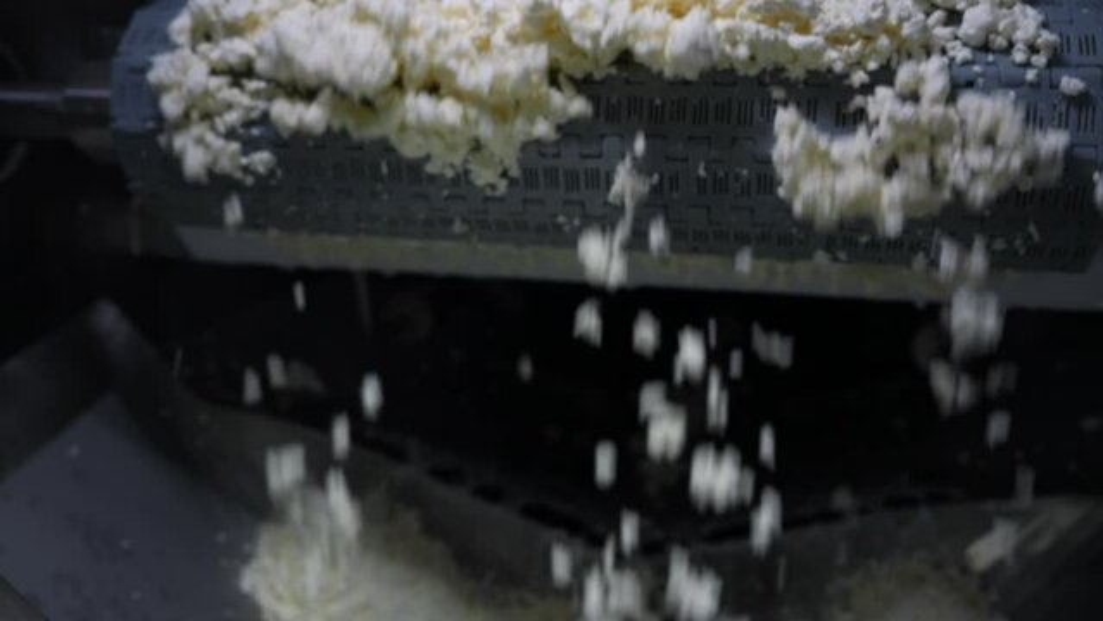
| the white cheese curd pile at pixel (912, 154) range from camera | 1.496 metres |
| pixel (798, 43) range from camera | 1.488 metres |
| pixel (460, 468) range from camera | 1.823 metres |
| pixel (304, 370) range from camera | 1.914 metres |
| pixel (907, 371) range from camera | 1.900 metres |
